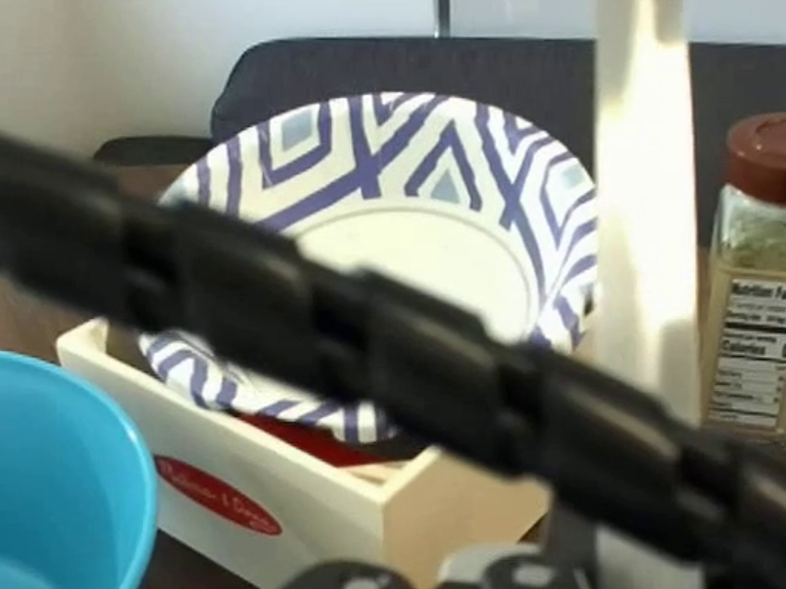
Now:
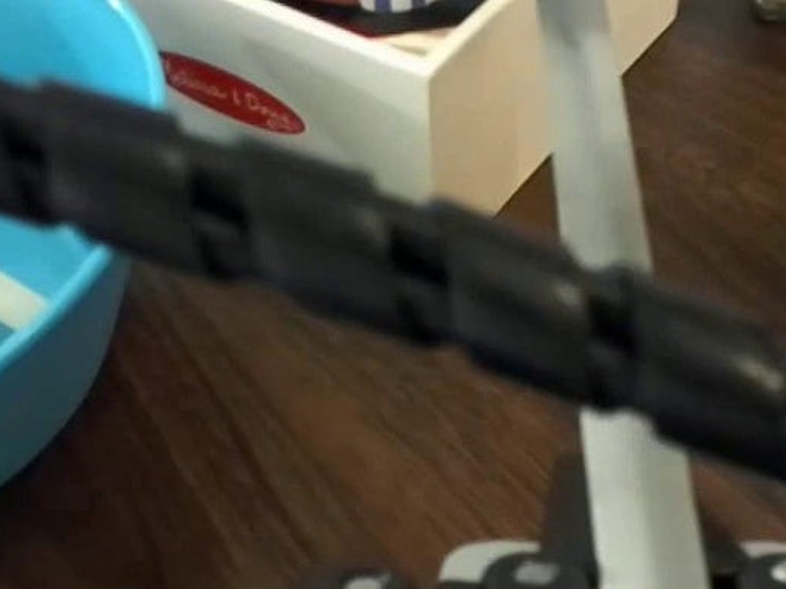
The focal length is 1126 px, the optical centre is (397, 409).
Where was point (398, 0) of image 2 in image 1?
[364, 434]
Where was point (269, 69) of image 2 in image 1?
[253, 481]
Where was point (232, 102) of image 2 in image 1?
[222, 503]
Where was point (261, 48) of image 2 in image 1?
[248, 464]
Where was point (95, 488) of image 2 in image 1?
out of view
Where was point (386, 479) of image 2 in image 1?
out of view
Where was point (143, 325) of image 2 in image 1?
out of view
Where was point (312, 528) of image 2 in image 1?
out of view
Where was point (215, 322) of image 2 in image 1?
out of view
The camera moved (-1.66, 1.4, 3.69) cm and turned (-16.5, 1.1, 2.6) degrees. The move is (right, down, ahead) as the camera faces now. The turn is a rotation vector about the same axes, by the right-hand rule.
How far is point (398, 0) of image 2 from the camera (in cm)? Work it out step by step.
Match in image 1: (364, 434)
Lens distortion: small
Corrected for the turn = (364, 434) rotated by (16.5, -1.1, -2.6) degrees = (334, 105)
Shift in y = 105 − 0 = 105 px
Pixels from centre = 105 − 409 = -304 px
Depth = (focal length × move down − pixels from centre × move ahead) / shift = (1126 × 1.4 − (-304) × 3.69) / 105 = (1576.4 − (-1121.76)) / 105 = 2698.16 / 105 = 25.7 cm
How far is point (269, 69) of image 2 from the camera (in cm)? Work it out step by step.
Match in image 1: (253, 481)
Lens distortion: small
Corrected for the turn = (253, 481) rotated by (16.5, -1.1, -2.6) degrees = (223, 159)
Shift in y = 159 − 69 = 90 px
Pixels from centre = 159 − 409 = -250 px
Depth = (focal length × move down − pixels from centre × move ahead) / shift = (1126 × 1.4 − (-250) × 3.69) / 90 = (1576.4 − (-922.5)) / 90 = 2498.9 / 90 = 27.8 cm
